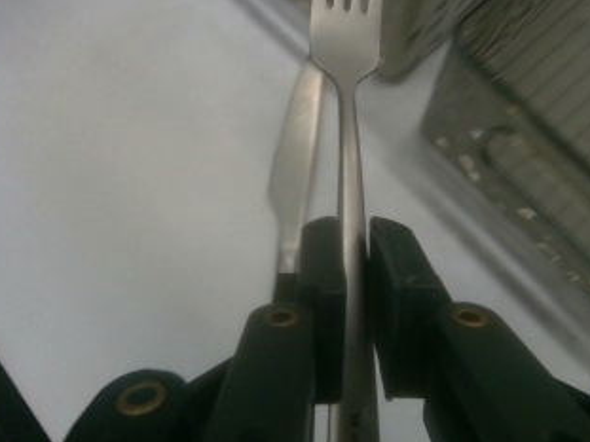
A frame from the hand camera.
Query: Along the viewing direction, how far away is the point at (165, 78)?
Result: Around 24.2 cm.
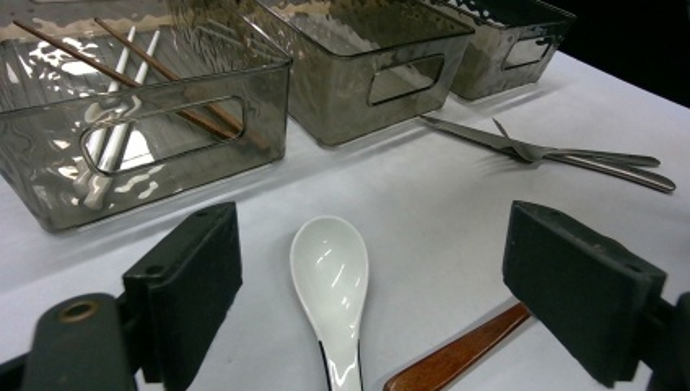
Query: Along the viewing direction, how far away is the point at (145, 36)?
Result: Around 36.3 cm.
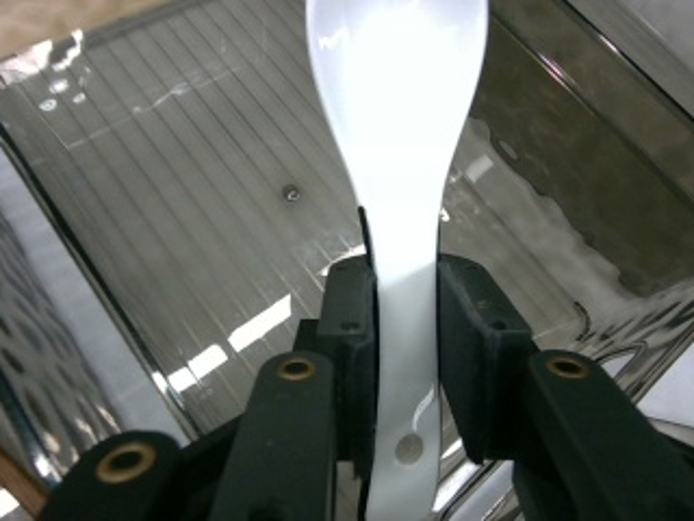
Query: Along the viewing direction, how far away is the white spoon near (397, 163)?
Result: Around 8.5 cm.
